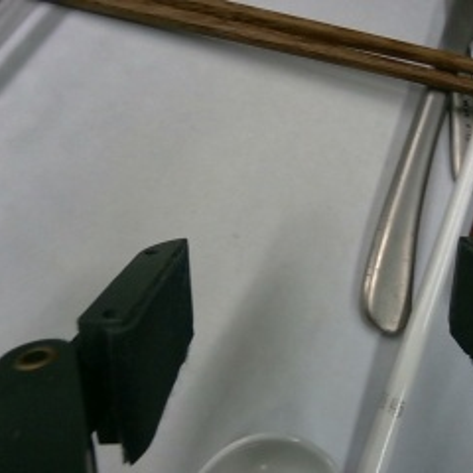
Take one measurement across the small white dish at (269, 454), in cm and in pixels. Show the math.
Physical span ~ 3.1 cm
Opposite edges: (215, 453), (326, 453)
Span in pixels = 326 - 215 = 111 px
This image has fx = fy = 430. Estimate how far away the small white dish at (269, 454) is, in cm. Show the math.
Distance from the camera = focal length * physical span / span in pixels = 430 * 3.1 / 111 = 12.0 cm
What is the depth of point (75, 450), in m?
0.047
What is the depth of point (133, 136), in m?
0.161
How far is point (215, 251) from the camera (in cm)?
15.3
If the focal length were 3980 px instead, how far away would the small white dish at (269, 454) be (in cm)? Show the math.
Distance from the camera = focal length * physical span / span in pixels = 3980 * 3.1 / 111 = 111.2 cm
